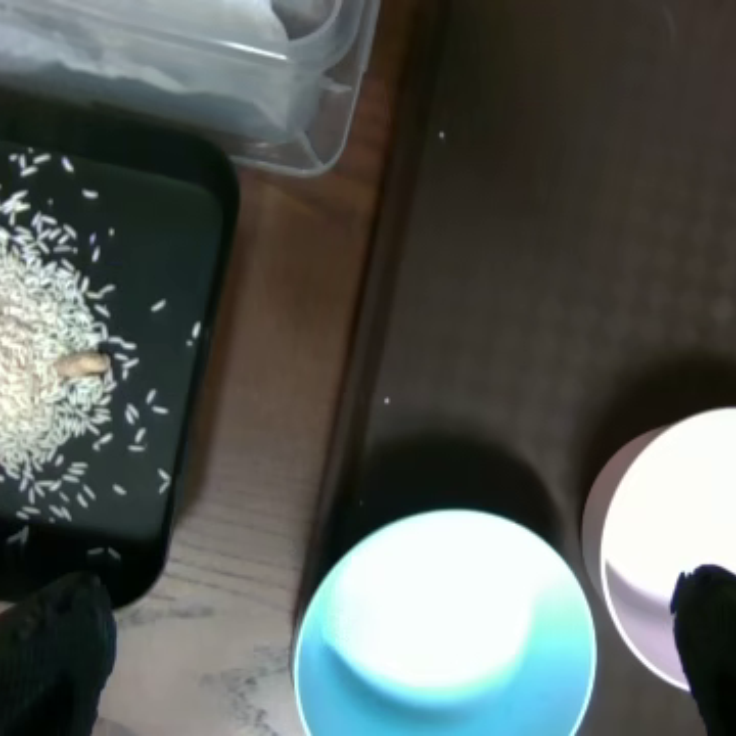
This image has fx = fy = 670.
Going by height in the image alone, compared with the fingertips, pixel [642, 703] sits lower.
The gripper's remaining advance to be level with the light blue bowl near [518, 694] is 12 cm.
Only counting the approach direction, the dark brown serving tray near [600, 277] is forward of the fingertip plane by 24 cm.
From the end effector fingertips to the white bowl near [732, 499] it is 28 cm.
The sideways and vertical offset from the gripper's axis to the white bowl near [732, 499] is 16 cm right and 12 cm down.
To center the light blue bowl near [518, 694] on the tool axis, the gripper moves 6 cm right and 18 cm down.
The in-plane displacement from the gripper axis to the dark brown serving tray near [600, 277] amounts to 10 cm right and 3 cm down.
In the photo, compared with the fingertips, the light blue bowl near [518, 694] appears lower.
